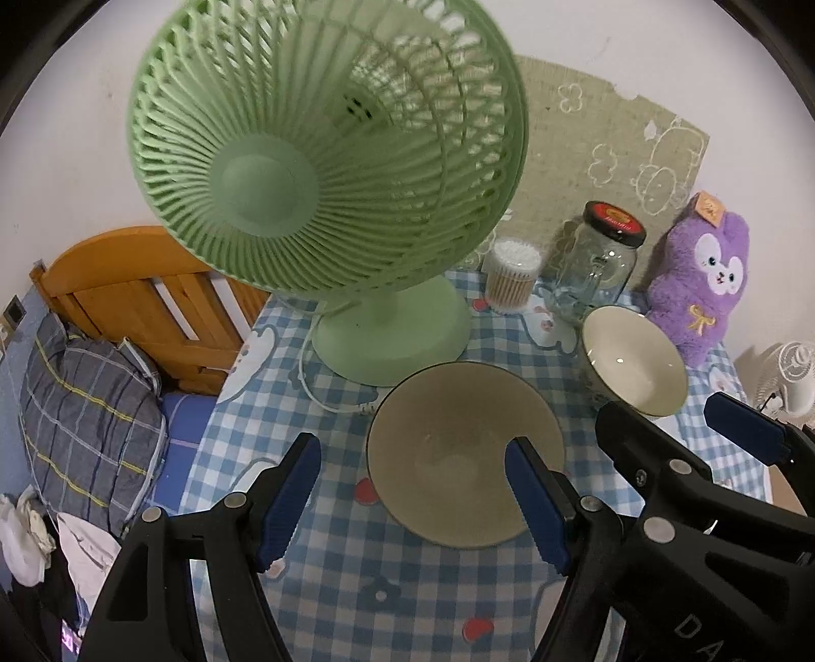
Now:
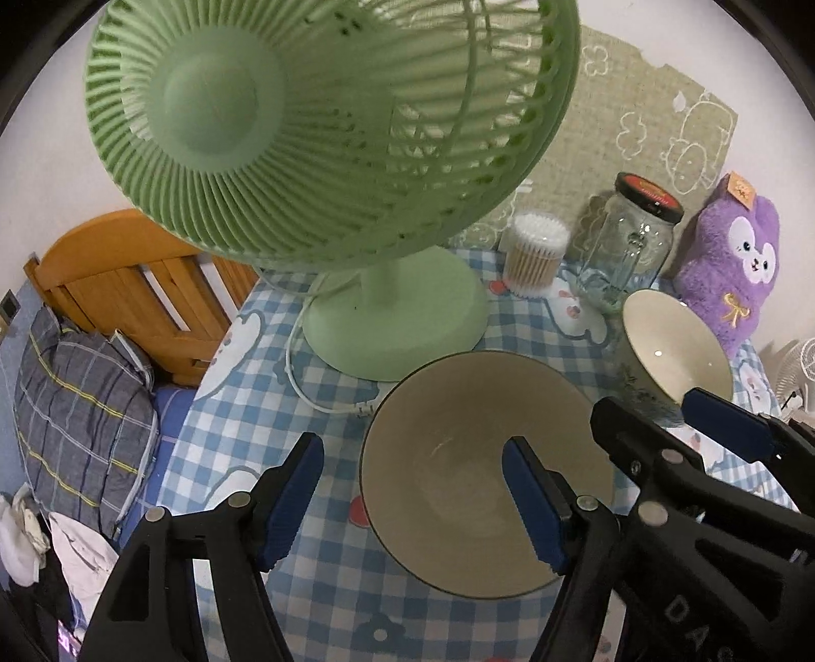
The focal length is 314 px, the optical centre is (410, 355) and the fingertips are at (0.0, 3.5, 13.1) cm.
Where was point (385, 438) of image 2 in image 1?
[384, 432]
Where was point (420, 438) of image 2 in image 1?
[414, 432]
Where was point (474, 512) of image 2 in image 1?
[459, 488]
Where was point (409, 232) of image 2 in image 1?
[404, 275]
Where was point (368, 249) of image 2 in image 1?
[372, 286]
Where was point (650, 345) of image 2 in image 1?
[611, 353]
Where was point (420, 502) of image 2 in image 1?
[413, 480]
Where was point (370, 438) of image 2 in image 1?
[372, 433]
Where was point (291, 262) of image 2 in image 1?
[312, 294]
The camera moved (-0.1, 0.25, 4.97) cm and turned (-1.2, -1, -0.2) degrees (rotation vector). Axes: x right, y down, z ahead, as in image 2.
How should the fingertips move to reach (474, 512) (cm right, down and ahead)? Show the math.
In image 1: (459, 488)
Lens distortion: too large to triangulate
Estimated depth ≈ 15.3 cm
Right of the camera ≈ 3.5 cm
Down from the camera ≈ 8.5 cm
Offset = (right, down, depth) − fingertips = (3.5, 8.5, 15.3) − (0.0, 3.5, 13.1) = (3.5, 5.0, 2.2) cm
If I closed now, would that point be between the fingertips? no
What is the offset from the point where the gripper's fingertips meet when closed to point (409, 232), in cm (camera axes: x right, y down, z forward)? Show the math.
In image 1: (404, 275)
Lens distortion: too large to triangulate
Estimated depth ≈ 12.7 cm
Right of the camera ≈ 0.0 cm
Down from the camera ≈ -5.3 cm
Offset = (right, down, depth) − fingertips = (0.0, -5.3, 12.7) − (0.0, 3.5, 13.1) = (0.0, -8.8, -0.4) cm
If I closed now, would that point be between the fingertips? no
